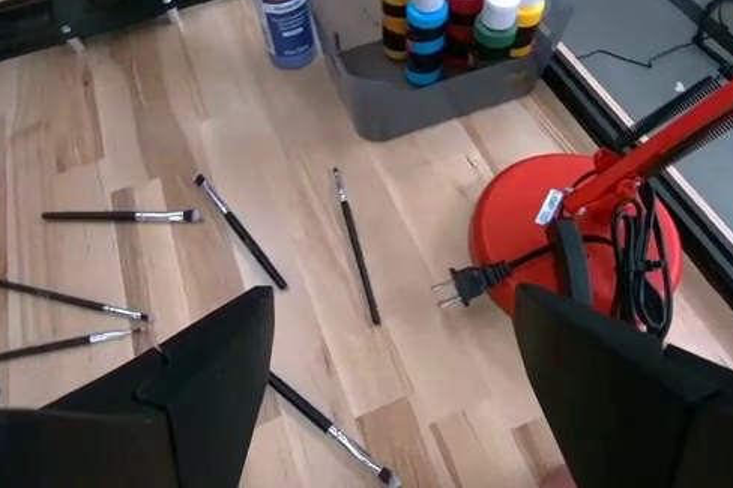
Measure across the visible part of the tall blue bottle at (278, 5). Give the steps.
Real size ≈ 4.3 cm
Opposite edges: (257, 10), (305, 0)
Size in pixels = √((305 − 257)² + (10 − 0)²) = 49 px
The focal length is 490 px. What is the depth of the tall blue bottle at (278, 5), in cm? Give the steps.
Depth = focal length × real size ÷ size in pixels = 490 × 4.3 ÷ 49 = 43.0 cm
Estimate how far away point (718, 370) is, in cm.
6.7
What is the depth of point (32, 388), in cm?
33.9
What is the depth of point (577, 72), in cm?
43.8
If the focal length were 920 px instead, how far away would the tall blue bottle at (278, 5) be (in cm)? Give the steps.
Depth = focal length × real size ÷ size in pixels = 920 × 4.3 ÷ 49 = 80.7 cm
